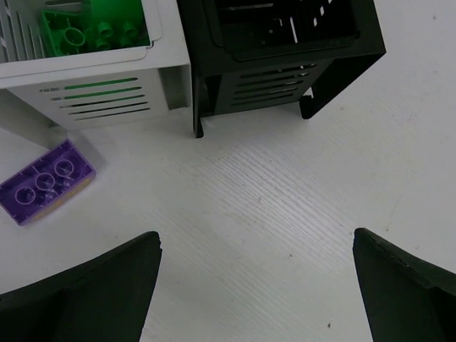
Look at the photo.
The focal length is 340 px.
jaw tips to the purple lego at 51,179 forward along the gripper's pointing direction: 3.4 in.
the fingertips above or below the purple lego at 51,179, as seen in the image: Below.
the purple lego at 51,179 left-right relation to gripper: Left.
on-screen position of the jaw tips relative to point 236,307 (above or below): Above.
